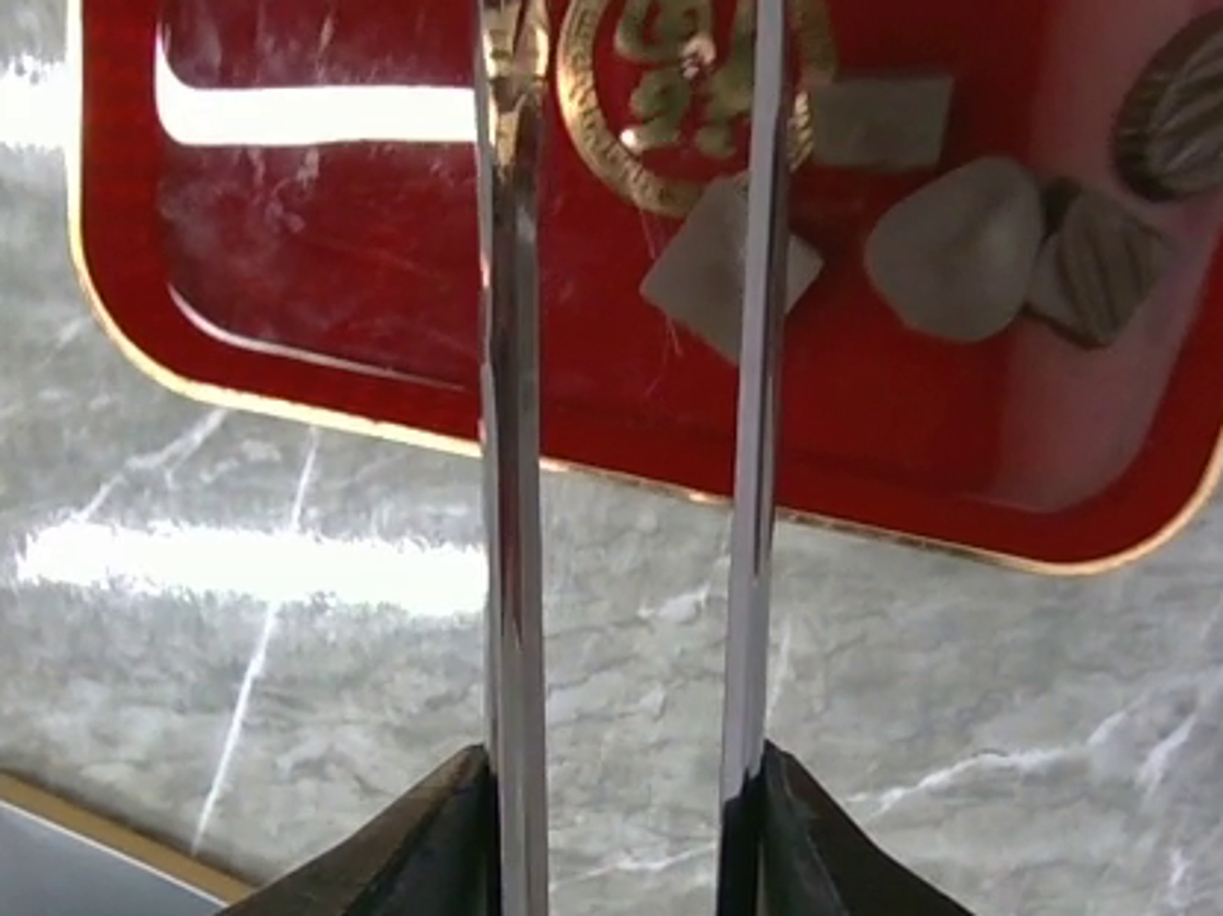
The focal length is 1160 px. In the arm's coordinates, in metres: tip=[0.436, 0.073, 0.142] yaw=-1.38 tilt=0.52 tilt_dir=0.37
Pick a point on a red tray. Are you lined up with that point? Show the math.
Red tray: pixel (293, 254)
Spot straight below the gripper: (702, 511)
Offset right in the image: about -0.089 m
Offset up in the image: about 0.058 m
Image right, in the arm's axes = (cos(yaw), sin(yaw)) = (cos(-1.38), sin(-1.38)) = (0.190, -0.982)
Image up, in the arm's axes = (-sin(yaw), cos(yaw)) = (0.982, 0.190)
Move = offset right * image right + offset up * image up = -0.089 * (0.190, -0.982) + 0.058 * (0.982, 0.190) = (0.040, 0.098) m
New position = tip + move = (0.436, 0.073) + (0.040, 0.098) = (0.476, 0.171) m
Length of the move = sqrt(0.040^2 + 0.098^2) = 0.106 m
Lined up (within 0.02 m)? 0.106 >= 0.02, so no
